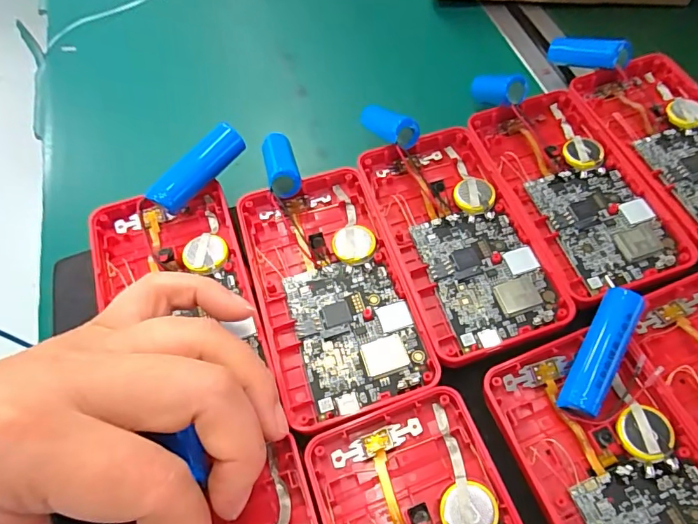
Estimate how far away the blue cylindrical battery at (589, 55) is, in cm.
26.1
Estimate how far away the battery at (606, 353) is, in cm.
17.6
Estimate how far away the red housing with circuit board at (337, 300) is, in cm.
20.4
